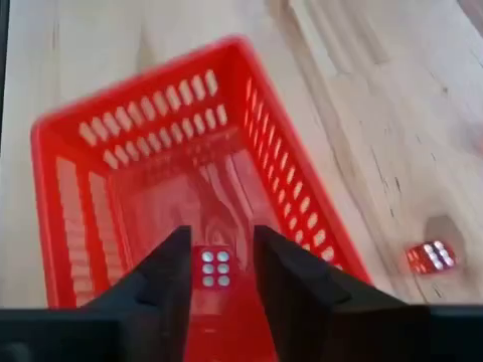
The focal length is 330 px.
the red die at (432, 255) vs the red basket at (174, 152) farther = the red basket
